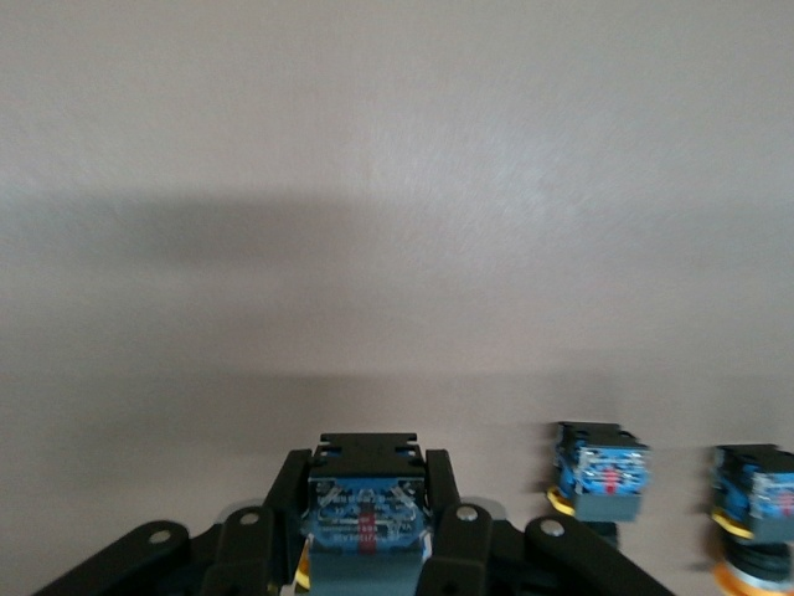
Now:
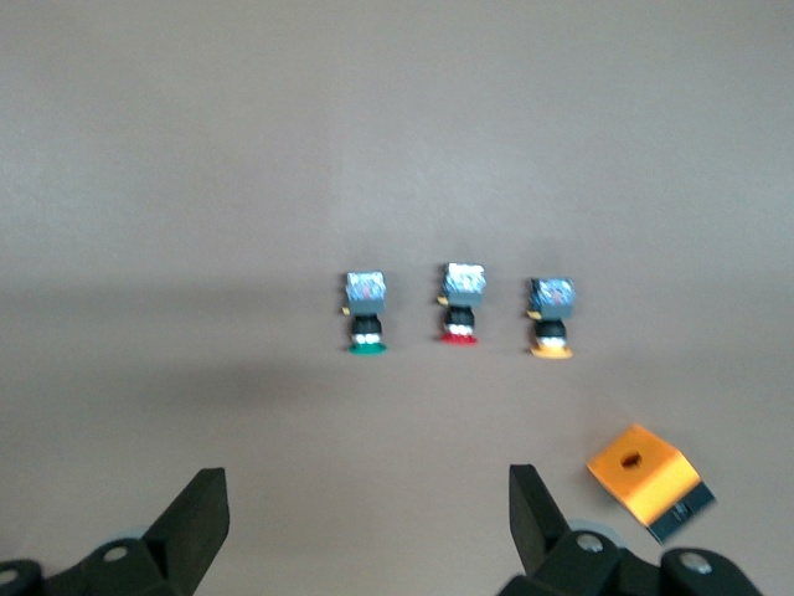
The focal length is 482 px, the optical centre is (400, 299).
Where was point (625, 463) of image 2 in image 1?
out of view
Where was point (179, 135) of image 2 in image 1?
[34, 182]
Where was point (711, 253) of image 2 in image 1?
out of view
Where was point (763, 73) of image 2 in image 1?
out of view
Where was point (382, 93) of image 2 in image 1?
[455, 90]
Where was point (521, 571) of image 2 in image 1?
on the gripper
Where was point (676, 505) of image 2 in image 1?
out of view
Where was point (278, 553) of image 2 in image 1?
out of view
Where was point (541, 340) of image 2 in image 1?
[739, 574]
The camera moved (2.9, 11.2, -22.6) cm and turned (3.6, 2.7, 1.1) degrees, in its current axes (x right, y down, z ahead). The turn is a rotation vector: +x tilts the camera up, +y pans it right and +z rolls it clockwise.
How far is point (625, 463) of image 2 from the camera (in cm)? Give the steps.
Match in image 1: out of view, so can't triangulate
Estimated depth ≈ 48.3 cm
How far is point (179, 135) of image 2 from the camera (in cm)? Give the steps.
Match in image 1: (34, 182)
Lens distortion: small
Without the rotation = (34, 182) rotated by (-3.6, -2.7, -1.1) degrees = (0, 217)
Shift in x = 0 − 179 = -179 px
Pixels from centre = 0 − 400 = -400 px
Depth = (focal length × move right − pixels from centre × move ahead) / shift = (482 × 2.9 − (-400) × (-22.6)) / (-179) = (1397.8 − 9040) / (-179) = -7642.2 / (-179) = 42.7 cm
